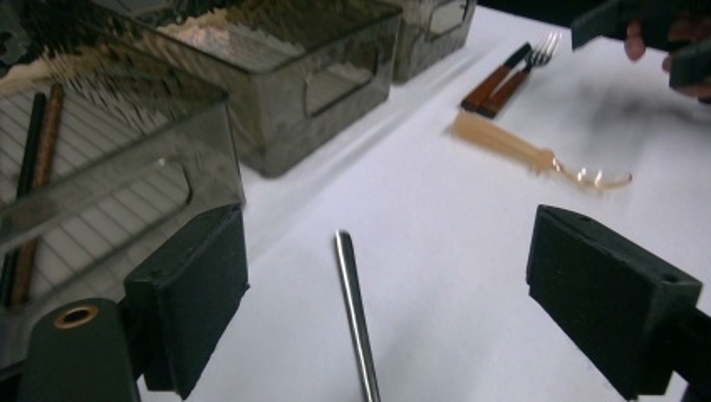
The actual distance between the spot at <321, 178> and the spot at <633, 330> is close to 8.0 inches.
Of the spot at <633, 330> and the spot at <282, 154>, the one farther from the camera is the spot at <282, 154>.
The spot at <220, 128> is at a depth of 7.0 inches.
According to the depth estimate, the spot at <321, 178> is 9.9 inches from the camera.
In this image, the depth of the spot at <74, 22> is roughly 9.2 inches.
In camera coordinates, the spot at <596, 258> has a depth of 2.9 inches.
